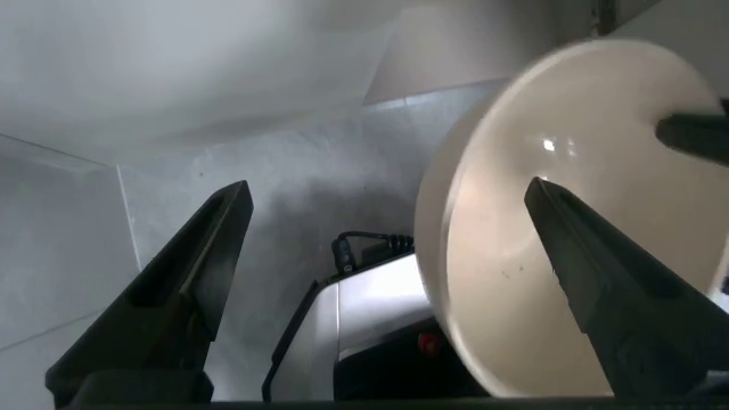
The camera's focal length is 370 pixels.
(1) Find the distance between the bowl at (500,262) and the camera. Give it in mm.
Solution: 171mm
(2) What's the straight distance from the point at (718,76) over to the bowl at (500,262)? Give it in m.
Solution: 0.478m
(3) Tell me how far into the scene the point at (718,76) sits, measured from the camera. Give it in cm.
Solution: 43.4cm
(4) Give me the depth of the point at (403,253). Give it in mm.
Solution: 496mm
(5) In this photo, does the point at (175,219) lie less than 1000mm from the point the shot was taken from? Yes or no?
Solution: yes
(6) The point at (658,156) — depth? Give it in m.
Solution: 0.149m
